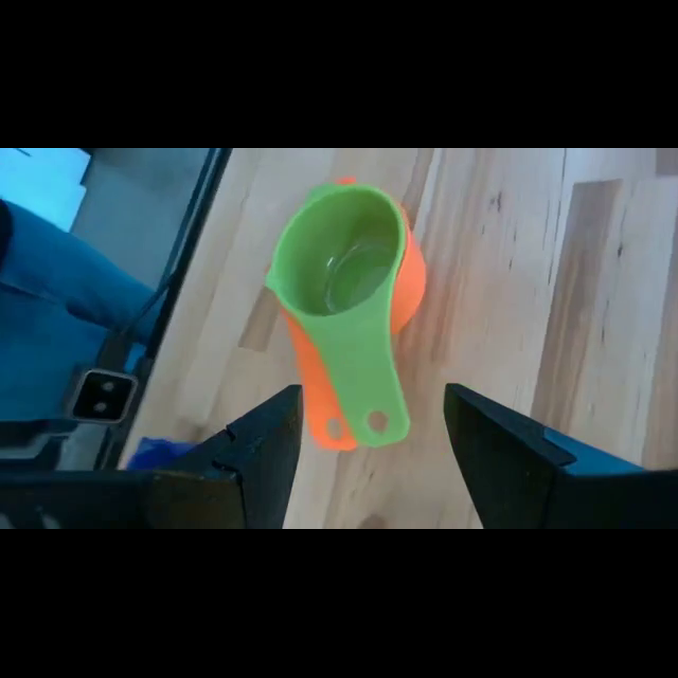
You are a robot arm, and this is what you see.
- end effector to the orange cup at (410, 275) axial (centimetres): 8.5
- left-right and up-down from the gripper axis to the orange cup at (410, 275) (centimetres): right: 2.4, up: 2.4
